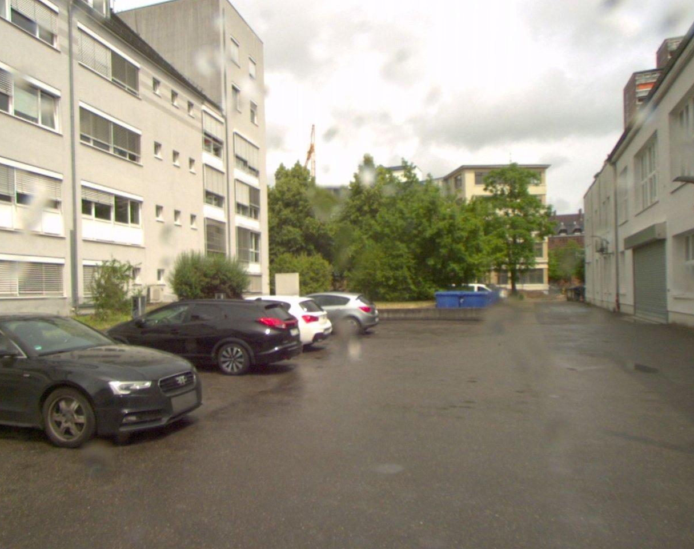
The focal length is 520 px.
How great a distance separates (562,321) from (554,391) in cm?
1760

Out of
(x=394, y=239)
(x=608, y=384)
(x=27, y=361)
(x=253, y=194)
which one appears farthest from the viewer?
(x=253, y=194)

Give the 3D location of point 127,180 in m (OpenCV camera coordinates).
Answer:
(-9.73, -4.05, 21.85)

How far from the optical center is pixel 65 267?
18.0 meters

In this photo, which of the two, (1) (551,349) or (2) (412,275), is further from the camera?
(2) (412,275)

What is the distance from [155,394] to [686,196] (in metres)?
18.6

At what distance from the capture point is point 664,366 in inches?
429

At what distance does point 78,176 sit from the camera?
742 inches

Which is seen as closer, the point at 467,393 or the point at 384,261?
the point at 467,393

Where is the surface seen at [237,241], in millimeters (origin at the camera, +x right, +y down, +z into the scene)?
(-7374, -2083, 33108)

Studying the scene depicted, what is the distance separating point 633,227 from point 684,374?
19.2m

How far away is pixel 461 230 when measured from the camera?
31876 mm

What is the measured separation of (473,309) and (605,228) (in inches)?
713

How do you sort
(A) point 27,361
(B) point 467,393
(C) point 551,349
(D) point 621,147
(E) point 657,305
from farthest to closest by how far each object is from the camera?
(D) point 621,147
(E) point 657,305
(C) point 551,349
(B) point 467,393
(A) point 27,361

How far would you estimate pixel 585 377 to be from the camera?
10.1m

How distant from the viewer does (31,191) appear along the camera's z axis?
1658 cm

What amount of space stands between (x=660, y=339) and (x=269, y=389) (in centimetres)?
1148

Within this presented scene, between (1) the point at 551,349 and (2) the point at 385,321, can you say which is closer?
(1) the point at 551,349

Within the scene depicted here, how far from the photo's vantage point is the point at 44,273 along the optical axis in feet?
56.1

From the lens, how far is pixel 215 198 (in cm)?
3039

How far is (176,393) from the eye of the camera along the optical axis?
18.1ft

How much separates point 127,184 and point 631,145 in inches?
933

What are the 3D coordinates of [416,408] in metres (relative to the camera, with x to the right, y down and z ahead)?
(0.90, 1.88, 7.37)
